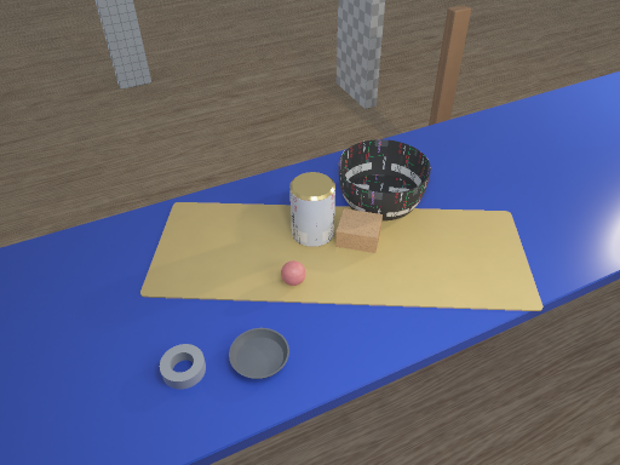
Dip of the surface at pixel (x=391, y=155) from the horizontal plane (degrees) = 82 deg
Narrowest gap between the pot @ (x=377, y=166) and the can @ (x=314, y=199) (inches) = 1.7 in
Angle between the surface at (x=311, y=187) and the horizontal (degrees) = 0 deg
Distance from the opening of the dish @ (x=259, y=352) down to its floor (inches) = 0.4 in
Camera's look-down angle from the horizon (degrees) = 43 deg
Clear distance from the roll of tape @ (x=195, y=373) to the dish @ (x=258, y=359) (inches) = 1.3 in
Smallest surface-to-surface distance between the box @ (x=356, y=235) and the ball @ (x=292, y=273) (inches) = 3.4 in
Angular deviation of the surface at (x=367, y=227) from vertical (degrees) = 90 deg
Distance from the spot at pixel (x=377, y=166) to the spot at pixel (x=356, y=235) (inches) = 8.7 in
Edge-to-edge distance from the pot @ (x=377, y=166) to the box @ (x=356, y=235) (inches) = 0.4 in
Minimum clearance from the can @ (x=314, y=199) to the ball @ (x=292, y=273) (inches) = 2.3 in
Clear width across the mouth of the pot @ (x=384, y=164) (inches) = 6.4 in
